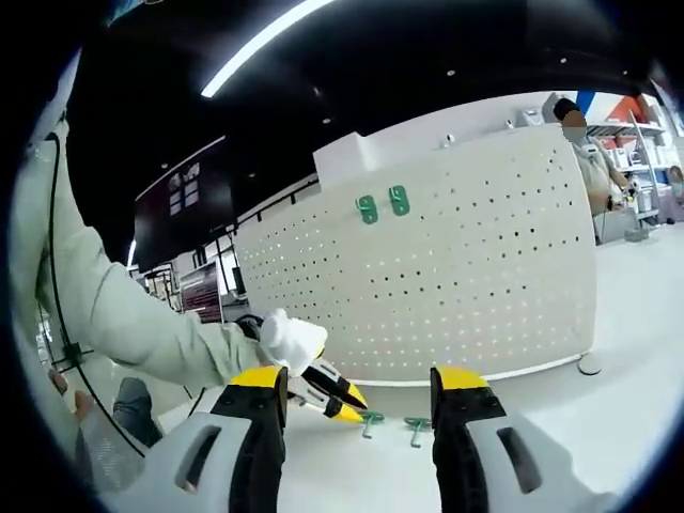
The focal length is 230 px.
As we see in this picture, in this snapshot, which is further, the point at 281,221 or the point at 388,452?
the point at 281,221

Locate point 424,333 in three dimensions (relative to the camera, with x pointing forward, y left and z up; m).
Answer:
(0.333, -0.112, -0.113)

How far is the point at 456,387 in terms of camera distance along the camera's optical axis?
79 millimetres

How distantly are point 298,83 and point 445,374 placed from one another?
261.9 centimetres

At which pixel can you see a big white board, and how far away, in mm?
[449, 278], 304 mm

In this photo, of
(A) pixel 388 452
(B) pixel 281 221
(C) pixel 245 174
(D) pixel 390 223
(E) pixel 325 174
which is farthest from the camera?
(C) pixel 245 174

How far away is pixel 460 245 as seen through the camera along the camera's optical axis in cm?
28.9

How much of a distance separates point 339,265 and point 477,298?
227 mm

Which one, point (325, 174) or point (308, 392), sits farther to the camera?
point (325, 174)

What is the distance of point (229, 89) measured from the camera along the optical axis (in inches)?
59.59

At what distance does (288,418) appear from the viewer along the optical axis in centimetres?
32.6

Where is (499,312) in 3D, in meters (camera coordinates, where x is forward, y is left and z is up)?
(0.275, -0.212, -0.073)

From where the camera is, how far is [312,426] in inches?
11.59

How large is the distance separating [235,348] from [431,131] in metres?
2.997

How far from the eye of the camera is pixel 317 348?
249mm

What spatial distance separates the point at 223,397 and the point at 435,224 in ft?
1.002

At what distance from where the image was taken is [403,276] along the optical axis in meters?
0.339

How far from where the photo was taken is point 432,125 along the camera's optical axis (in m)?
2.369
